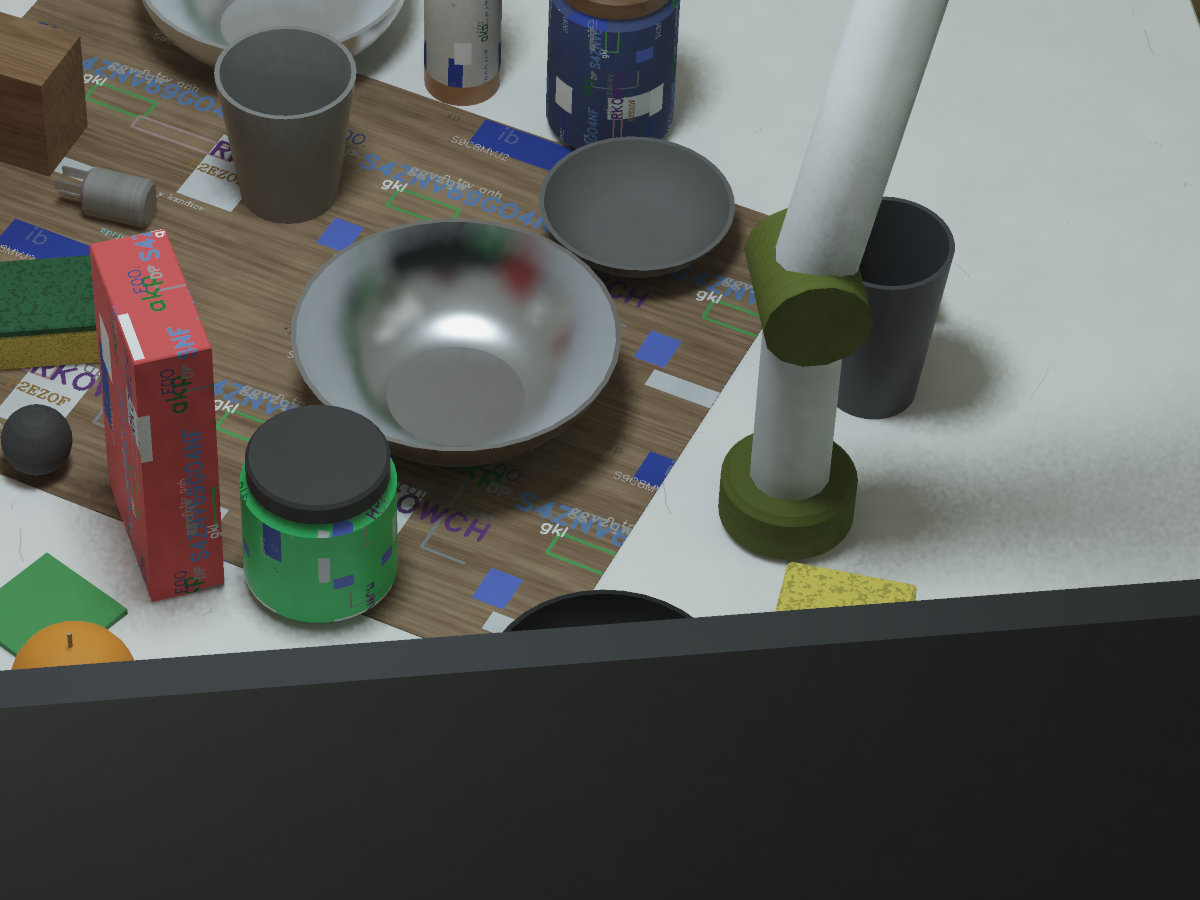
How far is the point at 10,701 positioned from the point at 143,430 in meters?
0.476

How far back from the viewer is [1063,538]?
2.228 m

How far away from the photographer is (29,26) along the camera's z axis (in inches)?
94.02

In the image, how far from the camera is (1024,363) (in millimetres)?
2322

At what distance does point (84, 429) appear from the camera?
7.414ft

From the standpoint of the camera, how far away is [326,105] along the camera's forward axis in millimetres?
2384

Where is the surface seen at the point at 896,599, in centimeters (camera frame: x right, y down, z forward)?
(16.0, 8.0, 214.2)

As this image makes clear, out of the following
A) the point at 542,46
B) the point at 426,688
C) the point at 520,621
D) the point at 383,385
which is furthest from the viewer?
the point at 542,46

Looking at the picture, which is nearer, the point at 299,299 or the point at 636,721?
the point at 636,721

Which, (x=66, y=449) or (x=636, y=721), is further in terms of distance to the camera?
(x=66, y=449)

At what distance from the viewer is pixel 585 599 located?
84.57 inches

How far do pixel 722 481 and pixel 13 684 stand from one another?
66.8 cm

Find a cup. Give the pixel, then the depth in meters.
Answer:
(897, 308), 2.209 meters

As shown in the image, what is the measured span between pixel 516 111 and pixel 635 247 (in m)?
0.145

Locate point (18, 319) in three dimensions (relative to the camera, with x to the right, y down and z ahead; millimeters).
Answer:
(-332, -75, 2273)

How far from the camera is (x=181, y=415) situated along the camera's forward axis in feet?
6.809

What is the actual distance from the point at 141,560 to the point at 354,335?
0.204m

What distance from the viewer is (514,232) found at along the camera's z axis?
230.4 centimetres
